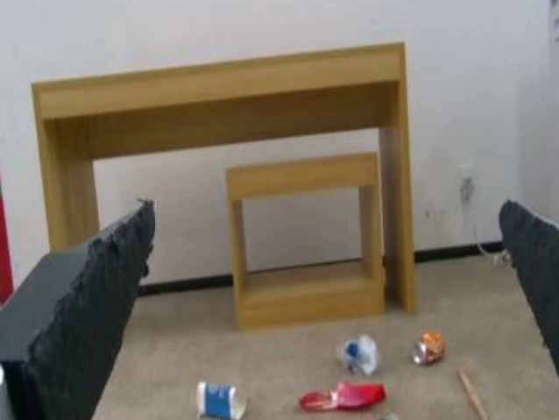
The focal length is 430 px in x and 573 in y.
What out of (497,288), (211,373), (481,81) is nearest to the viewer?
(211,373)

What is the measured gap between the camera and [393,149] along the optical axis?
5.483 feet

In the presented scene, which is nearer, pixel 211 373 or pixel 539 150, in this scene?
pixel 211 373

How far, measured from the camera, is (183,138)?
75.10 inches

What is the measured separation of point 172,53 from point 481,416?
1821mm

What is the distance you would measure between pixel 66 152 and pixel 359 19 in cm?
143.2

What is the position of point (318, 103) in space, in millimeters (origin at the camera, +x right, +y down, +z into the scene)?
(174, -355, 1886)

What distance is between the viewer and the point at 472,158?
7.248ft

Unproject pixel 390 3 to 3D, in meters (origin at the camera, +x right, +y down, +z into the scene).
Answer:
(0.561, -0.781, 2.140)

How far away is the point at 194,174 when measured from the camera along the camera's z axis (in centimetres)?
222.9

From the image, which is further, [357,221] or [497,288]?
[357,221]

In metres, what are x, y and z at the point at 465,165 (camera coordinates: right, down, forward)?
(0.985, -0.177, 2.211)

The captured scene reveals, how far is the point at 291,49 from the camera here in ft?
7.070

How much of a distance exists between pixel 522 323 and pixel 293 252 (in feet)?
3.640

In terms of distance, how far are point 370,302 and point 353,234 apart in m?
0.607

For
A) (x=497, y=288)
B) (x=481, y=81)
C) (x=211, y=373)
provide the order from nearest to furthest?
(x=211, y=373) → (x=497, y=288) → (x=481, y=81)

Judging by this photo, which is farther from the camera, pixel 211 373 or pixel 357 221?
pixel 357 221

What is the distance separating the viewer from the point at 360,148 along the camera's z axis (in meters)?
2.223

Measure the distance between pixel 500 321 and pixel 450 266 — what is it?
650mm

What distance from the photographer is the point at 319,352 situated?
4.626 ft

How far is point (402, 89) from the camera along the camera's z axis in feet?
5.094

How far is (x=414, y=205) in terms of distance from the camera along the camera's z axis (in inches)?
87.64

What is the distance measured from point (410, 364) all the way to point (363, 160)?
60.8cm
